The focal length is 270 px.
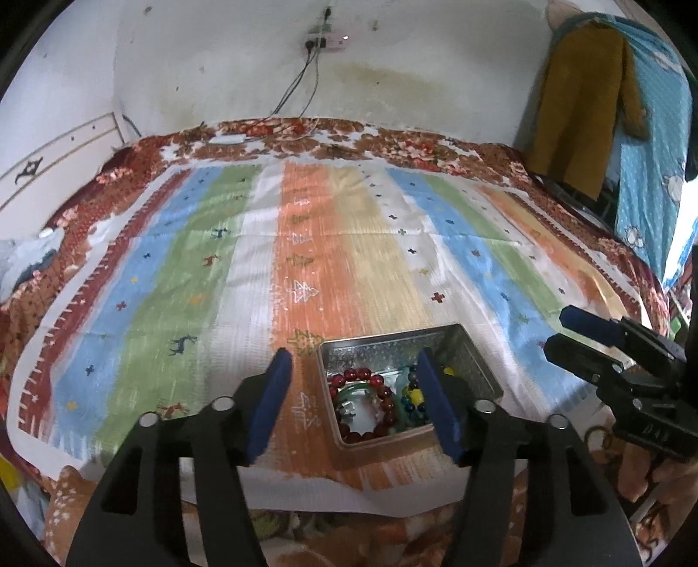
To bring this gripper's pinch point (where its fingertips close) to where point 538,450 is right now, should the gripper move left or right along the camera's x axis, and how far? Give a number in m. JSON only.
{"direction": "right", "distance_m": 0.054}

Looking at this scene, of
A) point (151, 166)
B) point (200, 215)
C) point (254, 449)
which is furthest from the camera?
point (151, 166)

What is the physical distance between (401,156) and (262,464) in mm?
996

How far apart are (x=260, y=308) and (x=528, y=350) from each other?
0.366 metres

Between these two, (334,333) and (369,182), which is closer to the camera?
(334,333)

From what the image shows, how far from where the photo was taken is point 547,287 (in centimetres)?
44.6

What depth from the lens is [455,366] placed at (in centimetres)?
25.1

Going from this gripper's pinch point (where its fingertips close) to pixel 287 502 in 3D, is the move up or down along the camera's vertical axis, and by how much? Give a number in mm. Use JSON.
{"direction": "down", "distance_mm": 108}

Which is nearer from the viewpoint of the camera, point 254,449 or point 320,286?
point 254,449

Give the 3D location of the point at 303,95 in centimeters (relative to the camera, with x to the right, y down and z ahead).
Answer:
(-20.8, -80.1, 89.4)

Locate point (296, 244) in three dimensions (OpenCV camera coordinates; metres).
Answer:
(-0.094, -0.071, 0.427)

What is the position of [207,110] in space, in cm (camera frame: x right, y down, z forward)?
(-62.1, -75.6, 83.0)

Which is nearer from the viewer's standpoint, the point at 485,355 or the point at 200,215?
the point at 485,355

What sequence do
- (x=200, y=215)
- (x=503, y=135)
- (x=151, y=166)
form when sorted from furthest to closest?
(x=503, y=135) → (x=151, y=166) → (x=200, y=215)

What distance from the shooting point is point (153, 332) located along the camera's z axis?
0.250 m

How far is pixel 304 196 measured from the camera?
56.7cm

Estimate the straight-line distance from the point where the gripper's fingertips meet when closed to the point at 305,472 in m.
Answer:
0.134

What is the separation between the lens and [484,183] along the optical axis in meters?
0.911

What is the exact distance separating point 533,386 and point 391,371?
18.8 centimetres

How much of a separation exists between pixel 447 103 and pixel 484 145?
274 millimetres

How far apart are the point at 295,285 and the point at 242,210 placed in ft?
0.823

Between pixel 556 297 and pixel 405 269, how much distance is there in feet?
1.067

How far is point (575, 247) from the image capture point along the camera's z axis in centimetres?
63.4

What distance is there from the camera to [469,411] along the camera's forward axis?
0.072 meters

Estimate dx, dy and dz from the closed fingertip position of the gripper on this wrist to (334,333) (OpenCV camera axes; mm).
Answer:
(-22, 18, 177)

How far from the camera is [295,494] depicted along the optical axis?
0.141m

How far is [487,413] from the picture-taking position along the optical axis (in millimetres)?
69
